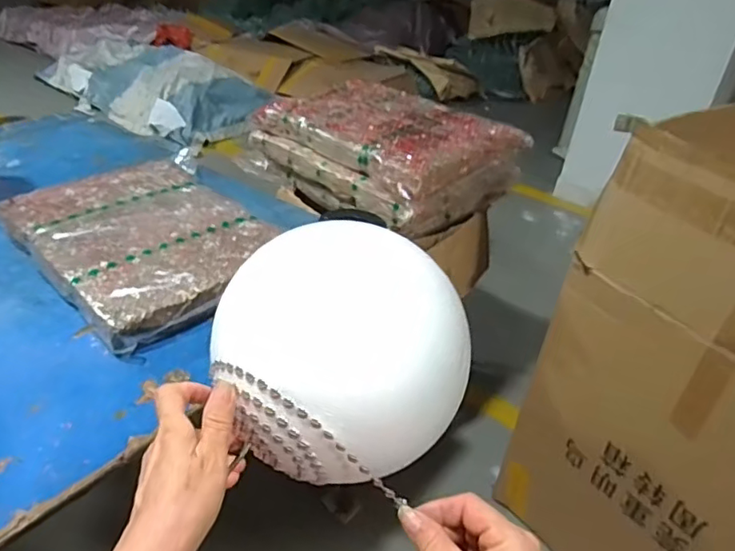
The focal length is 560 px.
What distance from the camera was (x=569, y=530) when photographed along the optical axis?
4.244 ft

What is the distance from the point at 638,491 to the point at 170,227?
3.186ft

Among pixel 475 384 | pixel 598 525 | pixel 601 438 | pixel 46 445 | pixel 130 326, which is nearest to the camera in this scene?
pixel 46 445

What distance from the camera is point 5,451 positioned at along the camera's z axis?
2.052ft

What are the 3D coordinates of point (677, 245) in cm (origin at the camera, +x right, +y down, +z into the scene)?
(46.3, -4.5, 89.1)

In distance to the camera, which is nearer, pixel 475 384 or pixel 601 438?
pixel 601 438

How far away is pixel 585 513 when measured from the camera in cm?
124.6

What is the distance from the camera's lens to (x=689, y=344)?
905 mm

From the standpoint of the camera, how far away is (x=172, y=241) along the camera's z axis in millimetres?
933

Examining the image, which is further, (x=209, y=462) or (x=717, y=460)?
(x=717, y=460)

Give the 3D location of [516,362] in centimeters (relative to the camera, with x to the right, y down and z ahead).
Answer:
(49.1, 29.1, 192.7)

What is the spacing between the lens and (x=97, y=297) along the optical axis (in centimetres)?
79.6

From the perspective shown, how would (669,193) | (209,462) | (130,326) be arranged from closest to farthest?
(209,462) → (130,326) → (669,193)

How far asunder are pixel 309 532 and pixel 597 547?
0.626 meters

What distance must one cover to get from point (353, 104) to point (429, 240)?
0.402 m

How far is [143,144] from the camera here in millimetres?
1521

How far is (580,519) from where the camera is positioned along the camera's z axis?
4.129ft

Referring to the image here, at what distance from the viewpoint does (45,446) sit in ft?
2.093

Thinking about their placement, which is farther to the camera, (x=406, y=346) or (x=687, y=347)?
(x=687, y=347)

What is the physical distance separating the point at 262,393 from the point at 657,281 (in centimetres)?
77.1

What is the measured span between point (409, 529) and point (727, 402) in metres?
0.753

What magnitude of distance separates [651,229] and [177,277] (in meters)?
0.738

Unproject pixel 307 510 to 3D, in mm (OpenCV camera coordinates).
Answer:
(-144, 556, 1325)
